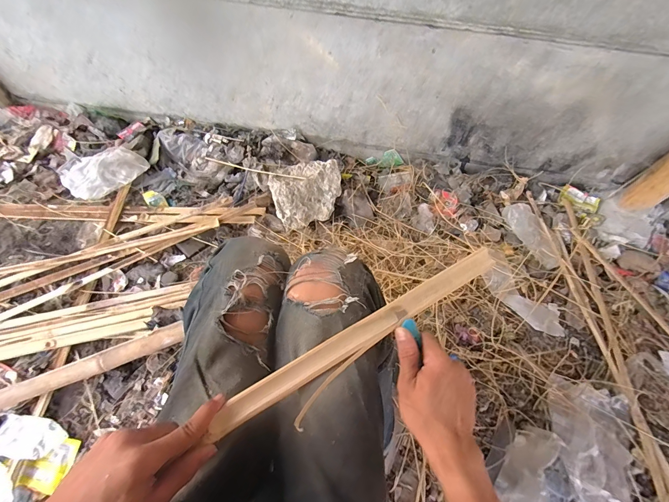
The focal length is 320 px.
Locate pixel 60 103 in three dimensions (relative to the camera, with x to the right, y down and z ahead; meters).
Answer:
(-0.961, -0.518, 1.113)

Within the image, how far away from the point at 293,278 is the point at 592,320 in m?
0.878

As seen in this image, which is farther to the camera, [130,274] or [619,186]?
[619,186]

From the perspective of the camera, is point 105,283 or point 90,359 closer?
point 90,359

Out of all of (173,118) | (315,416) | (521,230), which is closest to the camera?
(315,416)

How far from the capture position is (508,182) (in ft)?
3.405

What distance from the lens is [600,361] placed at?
78.5cm

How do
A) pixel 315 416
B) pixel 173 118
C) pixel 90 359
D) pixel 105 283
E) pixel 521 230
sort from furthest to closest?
1. pixel 173 118
2. pixel 521 230
3. pixel 105 283
4. pixel 90 359
5. pixel 315 416

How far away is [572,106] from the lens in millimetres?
858

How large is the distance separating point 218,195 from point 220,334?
0.746m

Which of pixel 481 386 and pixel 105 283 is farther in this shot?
pixel 105 283

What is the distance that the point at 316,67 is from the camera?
2.919 feet

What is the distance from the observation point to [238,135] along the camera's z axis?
42.38 inches

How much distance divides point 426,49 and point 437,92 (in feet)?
0.409

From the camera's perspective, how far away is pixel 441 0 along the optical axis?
707 mm

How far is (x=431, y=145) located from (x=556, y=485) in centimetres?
92.8

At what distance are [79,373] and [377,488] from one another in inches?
28.02

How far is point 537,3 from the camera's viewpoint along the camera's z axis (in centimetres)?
68.4

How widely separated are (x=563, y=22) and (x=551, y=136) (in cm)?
32.0

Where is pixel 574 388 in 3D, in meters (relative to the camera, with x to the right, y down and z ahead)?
(0.568, 0.325, 0.747)

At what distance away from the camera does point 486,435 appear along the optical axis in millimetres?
713

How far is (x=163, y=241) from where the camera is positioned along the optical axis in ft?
2.940

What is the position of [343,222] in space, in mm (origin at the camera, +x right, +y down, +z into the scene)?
(28, -89, 987)
